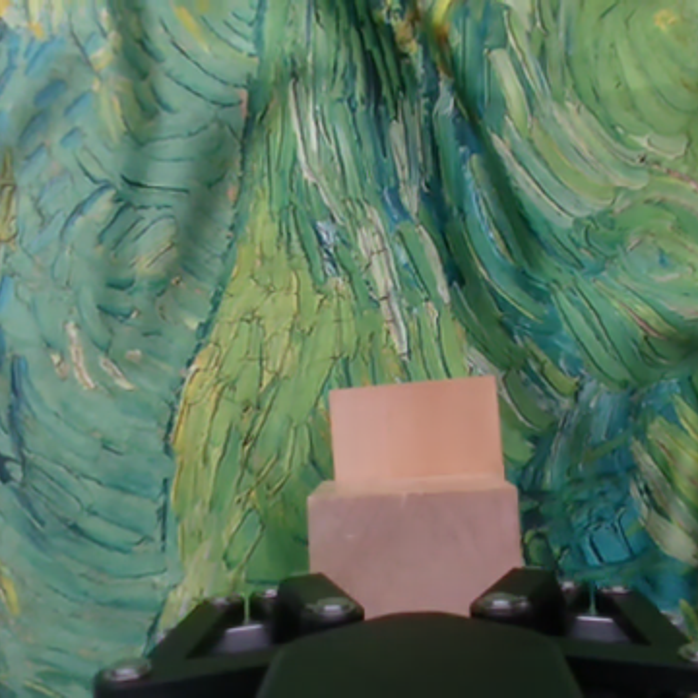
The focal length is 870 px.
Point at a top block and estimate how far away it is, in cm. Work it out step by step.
Location: (415, 429)
Opposite edges: (331, 436), (498, 428)
Apparent size = sqrt((498 - 331)^2 + (436 - 428)^2) = 167 px
Real size ≈ 5.6 cm
Distance = focal length * real size / apparent size = 870 * 5.6 / 167 = 29.2 cm
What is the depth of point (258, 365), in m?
0.352
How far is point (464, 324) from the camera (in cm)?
35.6
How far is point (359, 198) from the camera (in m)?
0.360
